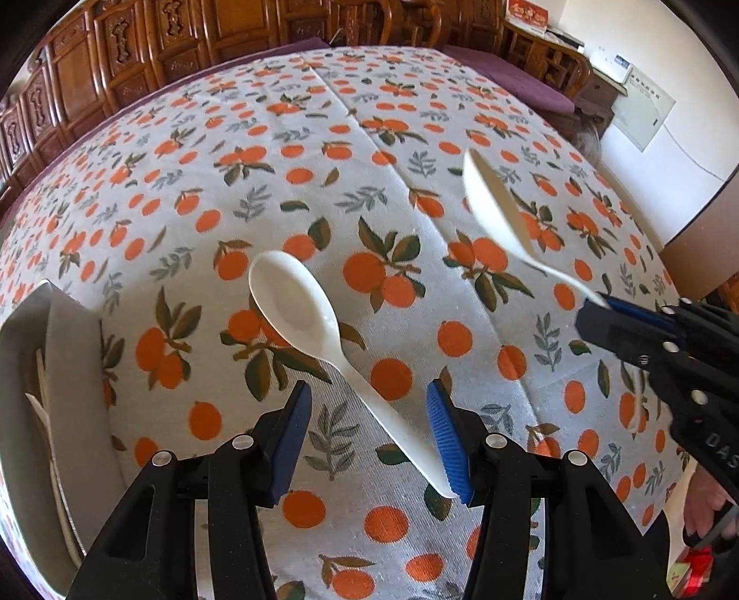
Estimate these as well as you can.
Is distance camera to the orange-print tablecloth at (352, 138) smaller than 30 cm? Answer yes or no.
yes
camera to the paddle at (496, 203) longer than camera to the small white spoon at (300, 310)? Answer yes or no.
no
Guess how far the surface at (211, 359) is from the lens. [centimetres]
13.8 cm
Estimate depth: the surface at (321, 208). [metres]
0.187 m
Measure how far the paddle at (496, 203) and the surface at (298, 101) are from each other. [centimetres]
27.6 cm
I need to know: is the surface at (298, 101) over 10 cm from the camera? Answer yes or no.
yes
